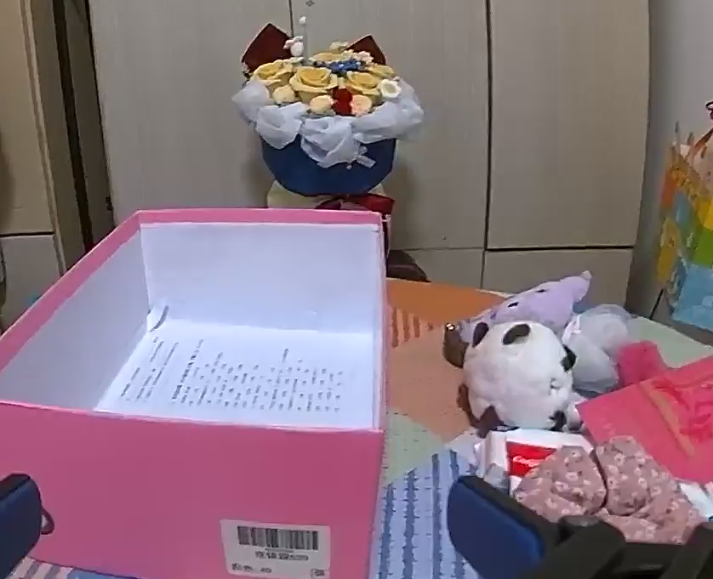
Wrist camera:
### Taking depth into account, what's the distance between the open pink box seen at x=173, y=480 and the floral dress fabric seen at x=615, y=489?
22.2 cm.

### Which object, the purple plush seen at x=547, y=302 or the open pink box seen at x=173, y=480, has more distance to the camera?
The purple plush.

### Looking from the camera, how much further away is the pink-red card seen at x=675, y=417 than the floral dress fabric seen at x=615, y=489?
11.0 cm.

### Could you figure out which of the surface at x=3, y=120 and the surface at x=445, y=475 is farther away?
The surface at x=3, y=120.

